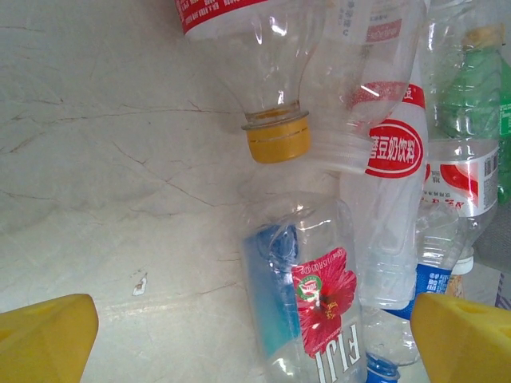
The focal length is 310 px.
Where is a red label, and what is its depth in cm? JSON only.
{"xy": [398, 149], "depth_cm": 19.0}
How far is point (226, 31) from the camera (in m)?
0.11
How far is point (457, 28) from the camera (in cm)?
27.0
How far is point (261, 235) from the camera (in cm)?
16.3
